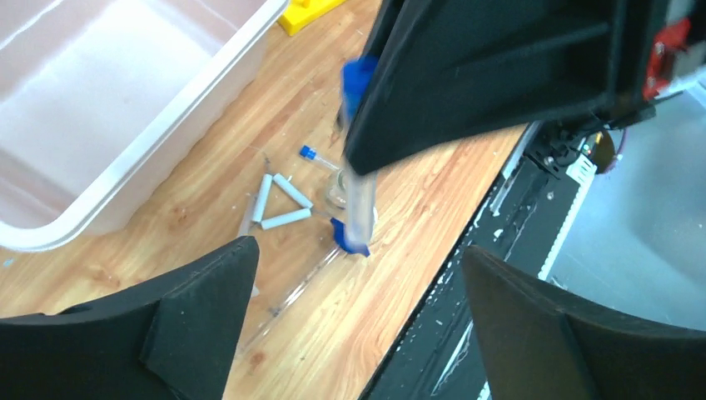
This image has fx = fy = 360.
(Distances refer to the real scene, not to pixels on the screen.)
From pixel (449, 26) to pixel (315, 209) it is 0.338 m.
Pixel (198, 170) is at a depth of 0.392 m.
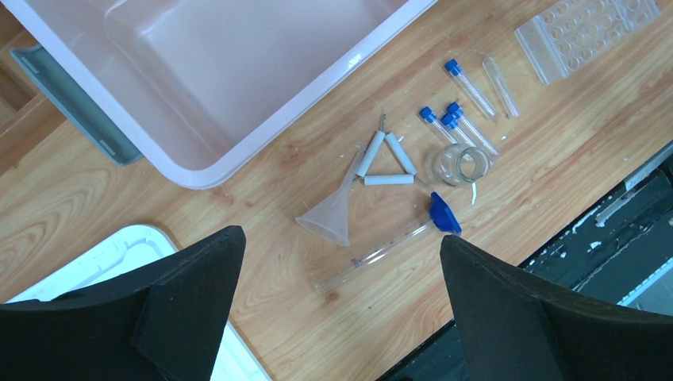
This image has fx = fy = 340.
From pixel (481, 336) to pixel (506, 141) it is 0.355 m.
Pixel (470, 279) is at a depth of 0.114 m.
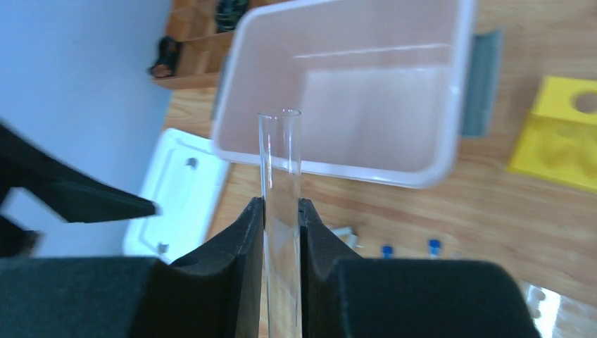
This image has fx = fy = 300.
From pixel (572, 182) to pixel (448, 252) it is 0.145 m.
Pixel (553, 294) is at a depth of 0.310 m.
